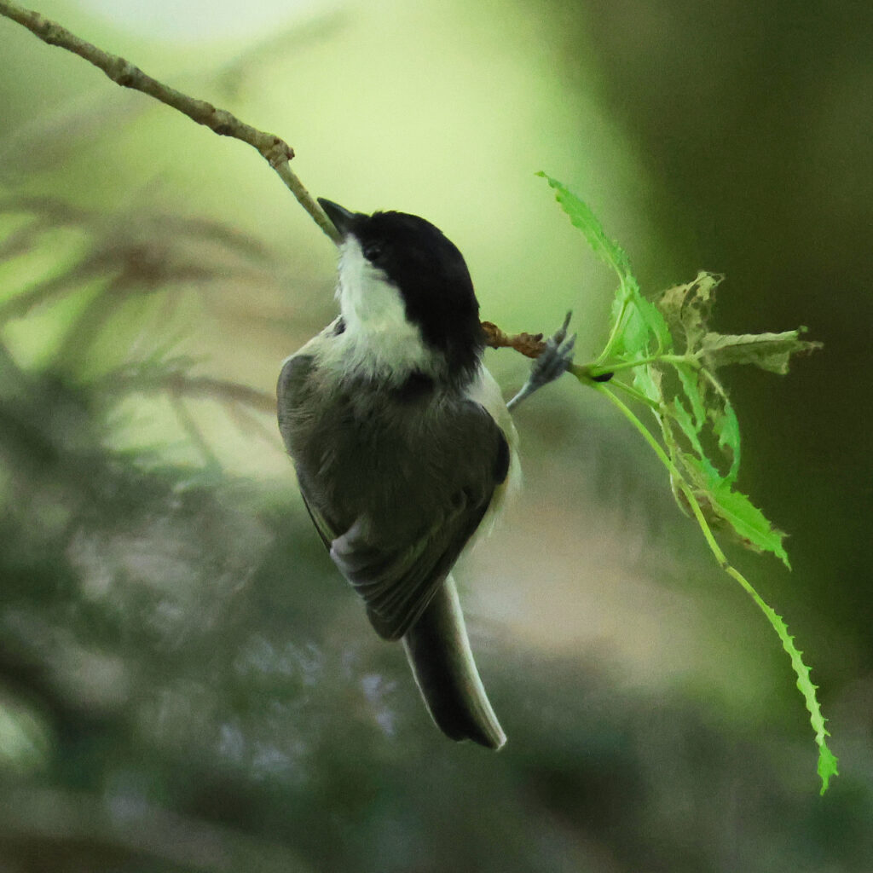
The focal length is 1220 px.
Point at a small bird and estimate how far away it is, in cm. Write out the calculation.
Position in the image: (407, 447)
Endpoints: (382, 216), (447, 735)
Size in pixels = sqrt((447 - 382)^2 + (735 - 216)^2) = 523 px
Actual size ≈ 11.7 cm
Distance from the camera = focal length * actual size / size in pixels = 1220 * 11.7 / 523 = 27.3 cm
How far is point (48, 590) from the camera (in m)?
0.327
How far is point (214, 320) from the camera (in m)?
0.343
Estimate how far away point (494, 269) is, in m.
0.350
